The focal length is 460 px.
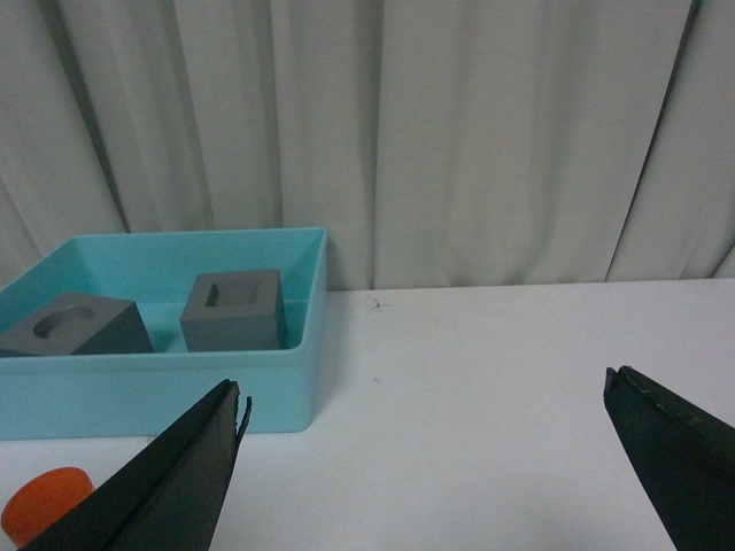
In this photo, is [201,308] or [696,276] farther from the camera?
[696,276]

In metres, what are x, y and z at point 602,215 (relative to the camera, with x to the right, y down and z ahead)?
(0.288, -0.081, 0.560)

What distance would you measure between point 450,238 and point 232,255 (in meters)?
0.275

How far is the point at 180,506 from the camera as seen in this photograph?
0.075 metres

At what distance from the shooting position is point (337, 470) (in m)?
0.381

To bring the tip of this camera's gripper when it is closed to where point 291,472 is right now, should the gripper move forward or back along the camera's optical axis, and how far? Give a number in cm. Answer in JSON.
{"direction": "forward", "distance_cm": 28.0}

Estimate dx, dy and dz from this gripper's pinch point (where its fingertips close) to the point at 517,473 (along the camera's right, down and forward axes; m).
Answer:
(0.115, 0.136, 0.275)

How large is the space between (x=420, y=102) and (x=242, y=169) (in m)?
0.211

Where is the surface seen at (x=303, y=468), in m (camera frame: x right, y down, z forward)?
(-0.055, 0.158, 0.383)

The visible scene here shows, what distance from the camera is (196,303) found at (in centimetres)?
45.1

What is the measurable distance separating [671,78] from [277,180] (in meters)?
0.442

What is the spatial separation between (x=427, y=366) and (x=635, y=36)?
390 mm

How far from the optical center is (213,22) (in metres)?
0.433

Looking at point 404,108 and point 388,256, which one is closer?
point 404,108

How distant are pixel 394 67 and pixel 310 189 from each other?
6.42 inches

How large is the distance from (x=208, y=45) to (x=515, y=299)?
456mm

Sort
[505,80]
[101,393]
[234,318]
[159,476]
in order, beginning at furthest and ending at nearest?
[505,80]
[234,318]
[101,393]
[159,476]

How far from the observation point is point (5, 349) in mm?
402

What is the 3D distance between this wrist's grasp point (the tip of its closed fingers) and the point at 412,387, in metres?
0.374

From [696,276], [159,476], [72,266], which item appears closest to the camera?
[159,476]

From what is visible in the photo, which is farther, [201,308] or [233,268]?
[233,268]

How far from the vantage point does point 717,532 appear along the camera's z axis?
0.241 ft

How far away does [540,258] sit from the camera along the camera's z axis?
1.981 ft

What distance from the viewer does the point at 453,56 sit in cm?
45.7

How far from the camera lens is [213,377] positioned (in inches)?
14.51

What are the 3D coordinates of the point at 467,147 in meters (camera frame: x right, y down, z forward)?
(0.112, -0.151, 0.516)

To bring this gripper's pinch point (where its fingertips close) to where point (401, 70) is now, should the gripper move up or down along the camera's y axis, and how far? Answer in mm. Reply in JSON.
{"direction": "up", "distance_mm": 236}
